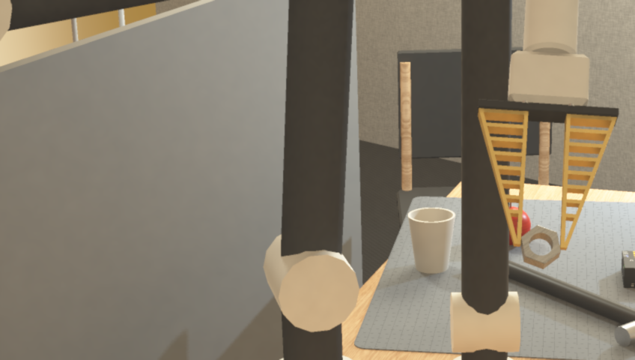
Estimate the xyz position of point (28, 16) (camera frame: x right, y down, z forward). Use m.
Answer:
(-0.297, -0.168, 1.256)

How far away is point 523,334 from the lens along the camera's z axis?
1.602 meters

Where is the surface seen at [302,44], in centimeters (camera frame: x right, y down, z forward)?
(-1.6, -14.4, 130.1)

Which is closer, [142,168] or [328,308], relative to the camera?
[328,308]

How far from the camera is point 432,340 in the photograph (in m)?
1.592

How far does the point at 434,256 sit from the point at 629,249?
1.050ft

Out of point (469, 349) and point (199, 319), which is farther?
point (199, 319)

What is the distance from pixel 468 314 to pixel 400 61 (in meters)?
1.977

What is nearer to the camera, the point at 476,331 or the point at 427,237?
the point at 476,331

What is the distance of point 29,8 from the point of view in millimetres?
1249

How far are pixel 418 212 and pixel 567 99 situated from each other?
3.115 ft

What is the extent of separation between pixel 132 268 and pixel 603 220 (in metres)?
0.844

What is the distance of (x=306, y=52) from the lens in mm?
1300

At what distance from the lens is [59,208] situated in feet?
4.632

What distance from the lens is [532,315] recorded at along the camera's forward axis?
166.0 centimetres

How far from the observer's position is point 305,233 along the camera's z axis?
4.444 ft

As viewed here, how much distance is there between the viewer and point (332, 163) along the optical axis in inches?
52.63
